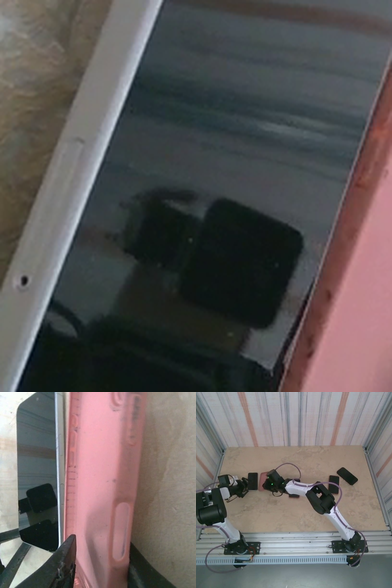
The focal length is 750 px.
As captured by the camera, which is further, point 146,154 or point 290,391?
point 290,391

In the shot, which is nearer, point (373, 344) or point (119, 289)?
point (119, 289)

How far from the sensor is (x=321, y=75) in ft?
0.436

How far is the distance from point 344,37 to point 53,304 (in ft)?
0.243

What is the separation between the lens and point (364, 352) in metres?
0.171

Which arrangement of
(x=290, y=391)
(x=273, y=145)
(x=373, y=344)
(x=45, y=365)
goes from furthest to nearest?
1. (x=373, y=344)
2. (x=290, y=391)
3. (x=273, y=145)
4. (x=45, y=365)

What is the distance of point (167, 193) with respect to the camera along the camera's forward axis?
0.110 m

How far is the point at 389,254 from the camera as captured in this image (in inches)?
6.81

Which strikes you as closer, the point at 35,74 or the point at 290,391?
the point at 35,74

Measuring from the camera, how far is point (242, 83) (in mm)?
118

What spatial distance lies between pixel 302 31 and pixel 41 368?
2.73 inches

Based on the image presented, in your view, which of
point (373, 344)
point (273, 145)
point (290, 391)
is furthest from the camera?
point (373, 344)

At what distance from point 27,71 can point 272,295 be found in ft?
0.193

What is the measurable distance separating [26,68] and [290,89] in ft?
0.154

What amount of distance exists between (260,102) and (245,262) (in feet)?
0.088

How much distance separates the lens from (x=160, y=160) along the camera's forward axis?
0.108 meters

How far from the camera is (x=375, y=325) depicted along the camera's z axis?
0.172 metres

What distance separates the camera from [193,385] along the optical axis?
121mm

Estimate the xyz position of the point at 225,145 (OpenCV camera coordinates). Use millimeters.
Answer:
(5, -8, 118)

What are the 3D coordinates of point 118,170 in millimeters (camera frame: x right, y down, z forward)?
(-10, -4, 102)

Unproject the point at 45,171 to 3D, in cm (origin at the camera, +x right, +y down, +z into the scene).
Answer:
(-2.1, -0.3, 10.6)

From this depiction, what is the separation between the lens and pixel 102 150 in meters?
0.100
